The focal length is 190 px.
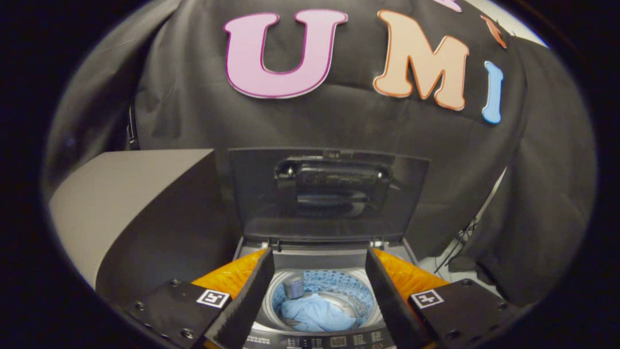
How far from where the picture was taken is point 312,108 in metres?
0.432

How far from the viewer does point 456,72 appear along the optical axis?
335 millimetres

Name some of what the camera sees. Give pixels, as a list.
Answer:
- round perforated steel drum (351,292)
- top-loading grey washing machine (322,345)

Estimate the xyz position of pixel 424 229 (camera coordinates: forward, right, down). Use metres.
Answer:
(0.653, 0.475, 0.264)

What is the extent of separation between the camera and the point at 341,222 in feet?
1.192

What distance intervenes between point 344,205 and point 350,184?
5.4cm

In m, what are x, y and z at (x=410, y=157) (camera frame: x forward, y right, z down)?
(0.293, 0.174, -0.035)

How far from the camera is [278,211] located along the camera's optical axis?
0.350m

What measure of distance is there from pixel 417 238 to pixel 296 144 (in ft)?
2.208

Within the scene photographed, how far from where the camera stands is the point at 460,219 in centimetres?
63.4

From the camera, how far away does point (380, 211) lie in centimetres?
34.9

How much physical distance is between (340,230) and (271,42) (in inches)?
20.82

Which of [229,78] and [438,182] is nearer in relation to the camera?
[229,78]

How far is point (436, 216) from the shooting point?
0.615m

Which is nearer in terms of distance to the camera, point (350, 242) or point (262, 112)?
point (350, 242)

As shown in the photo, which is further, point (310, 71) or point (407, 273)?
point (310, 71)

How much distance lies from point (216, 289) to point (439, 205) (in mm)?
745

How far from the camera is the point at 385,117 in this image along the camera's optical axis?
0.434 meters
